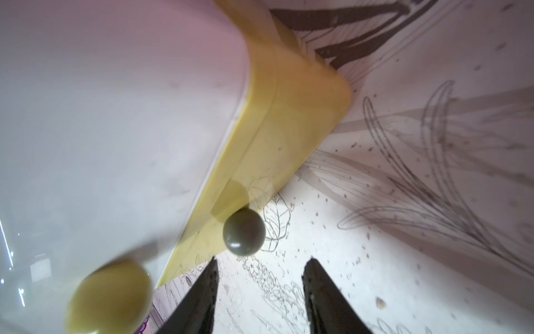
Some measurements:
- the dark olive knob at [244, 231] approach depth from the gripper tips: 2.3 centimeters
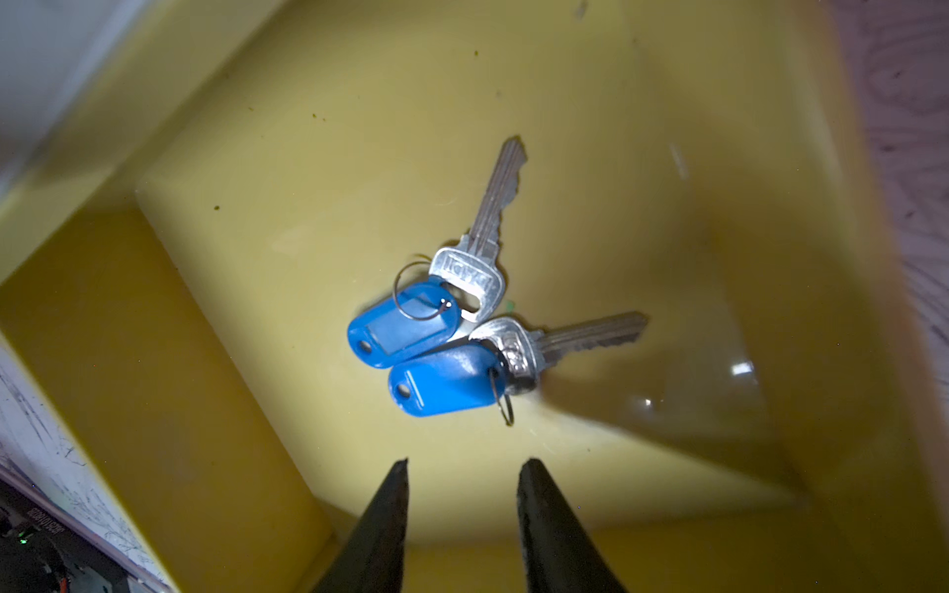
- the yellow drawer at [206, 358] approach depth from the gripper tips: 5.7 centimeters
